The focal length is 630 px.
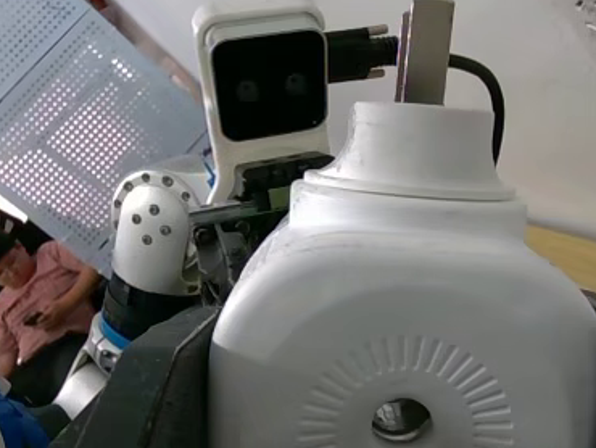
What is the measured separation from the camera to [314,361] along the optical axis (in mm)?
83

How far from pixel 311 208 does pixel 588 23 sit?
267mm

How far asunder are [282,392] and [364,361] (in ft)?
0.039

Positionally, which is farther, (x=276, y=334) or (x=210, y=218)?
(x=210, y=218)

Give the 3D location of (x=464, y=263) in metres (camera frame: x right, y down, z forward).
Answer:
(0.022, 0.005, 0.082)

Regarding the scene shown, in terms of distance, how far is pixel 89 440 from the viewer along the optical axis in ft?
0.216

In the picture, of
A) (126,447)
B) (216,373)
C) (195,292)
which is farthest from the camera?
(195,292)

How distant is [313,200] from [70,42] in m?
1.461

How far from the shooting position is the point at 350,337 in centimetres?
8.3

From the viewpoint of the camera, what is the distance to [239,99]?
234 millimetres

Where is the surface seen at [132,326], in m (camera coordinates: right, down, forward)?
(-0.090, 0.056, 0.349)

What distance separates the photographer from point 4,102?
4.620 ft

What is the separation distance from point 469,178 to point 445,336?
24 millimetres

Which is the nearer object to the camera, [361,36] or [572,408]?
[572,408]

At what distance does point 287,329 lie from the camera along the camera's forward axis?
0.272ft

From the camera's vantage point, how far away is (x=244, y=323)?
84mm

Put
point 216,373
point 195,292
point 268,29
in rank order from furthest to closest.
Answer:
point 195,292 > point 268,29 > point 216,373

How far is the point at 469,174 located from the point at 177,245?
0.264 meters

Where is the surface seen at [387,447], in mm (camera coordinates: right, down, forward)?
(13, 32, 87)

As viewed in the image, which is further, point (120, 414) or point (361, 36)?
point (361, 36)

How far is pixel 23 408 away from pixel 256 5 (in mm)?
288

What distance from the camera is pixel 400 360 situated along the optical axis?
0.274 ft

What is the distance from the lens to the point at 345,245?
8.4cm
